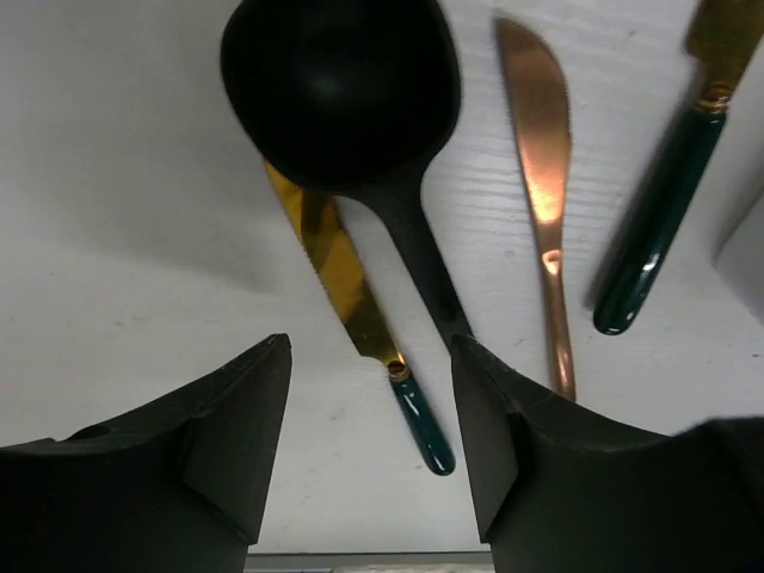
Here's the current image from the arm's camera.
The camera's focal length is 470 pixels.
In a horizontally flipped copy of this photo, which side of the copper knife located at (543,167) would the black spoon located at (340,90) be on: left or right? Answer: right
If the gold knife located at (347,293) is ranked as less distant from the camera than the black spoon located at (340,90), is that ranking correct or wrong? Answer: wrong
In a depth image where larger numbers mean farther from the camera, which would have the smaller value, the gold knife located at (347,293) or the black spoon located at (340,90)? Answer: the black spoon
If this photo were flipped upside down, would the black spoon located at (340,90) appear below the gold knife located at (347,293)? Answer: yes
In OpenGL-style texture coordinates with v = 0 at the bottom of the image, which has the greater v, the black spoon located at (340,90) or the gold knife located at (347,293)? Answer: the black spoon
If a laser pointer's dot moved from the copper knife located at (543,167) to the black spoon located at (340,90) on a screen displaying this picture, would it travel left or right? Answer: left
